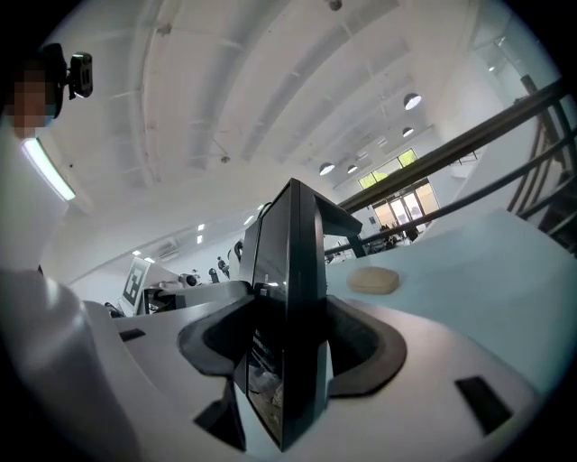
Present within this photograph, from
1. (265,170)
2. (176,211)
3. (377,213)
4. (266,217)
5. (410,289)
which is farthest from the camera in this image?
(377,213)

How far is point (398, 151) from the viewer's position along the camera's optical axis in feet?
14.908

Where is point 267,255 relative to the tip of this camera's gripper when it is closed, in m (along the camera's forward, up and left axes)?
(0.009, 0.030, 0.013)

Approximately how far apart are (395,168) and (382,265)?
6.880 metres

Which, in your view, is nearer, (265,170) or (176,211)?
(176,211)

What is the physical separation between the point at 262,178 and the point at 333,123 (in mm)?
2957

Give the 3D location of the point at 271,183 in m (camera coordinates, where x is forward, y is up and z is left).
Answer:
(4.466, 1.575, 0.625)

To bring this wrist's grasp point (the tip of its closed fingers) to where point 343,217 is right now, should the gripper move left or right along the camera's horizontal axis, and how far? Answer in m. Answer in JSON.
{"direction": "right", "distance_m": 0.065}

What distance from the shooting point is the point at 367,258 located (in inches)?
21.63

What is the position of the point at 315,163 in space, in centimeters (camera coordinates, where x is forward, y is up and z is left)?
(544.7, 283.7, -110.5)

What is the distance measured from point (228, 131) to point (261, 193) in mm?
1966

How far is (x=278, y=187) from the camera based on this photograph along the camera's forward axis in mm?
4580

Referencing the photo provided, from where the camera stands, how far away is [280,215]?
11.6 cm

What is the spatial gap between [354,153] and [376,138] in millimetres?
1167

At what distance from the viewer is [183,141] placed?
2056 mm

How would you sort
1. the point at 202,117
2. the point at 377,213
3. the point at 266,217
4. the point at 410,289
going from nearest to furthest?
the point at 266,217 → the point at 410,289 → the point at 202,117 → the point at 377,213

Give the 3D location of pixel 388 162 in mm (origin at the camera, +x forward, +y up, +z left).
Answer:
(5051, 3058, -4461)

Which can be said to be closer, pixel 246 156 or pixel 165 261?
pixel 246 156

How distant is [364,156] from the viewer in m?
5.285

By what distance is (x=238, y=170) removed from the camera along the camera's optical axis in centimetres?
388.2

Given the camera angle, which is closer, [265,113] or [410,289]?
[410,289]

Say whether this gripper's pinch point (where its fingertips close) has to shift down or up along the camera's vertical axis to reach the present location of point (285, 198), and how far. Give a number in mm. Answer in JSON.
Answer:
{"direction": "up", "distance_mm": 81}

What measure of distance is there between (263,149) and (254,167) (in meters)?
0.685

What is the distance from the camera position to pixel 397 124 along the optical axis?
3699 mm

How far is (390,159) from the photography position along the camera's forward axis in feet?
16.023

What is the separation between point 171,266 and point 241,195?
4730 millimetres

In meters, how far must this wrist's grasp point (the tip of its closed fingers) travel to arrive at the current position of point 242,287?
0.037
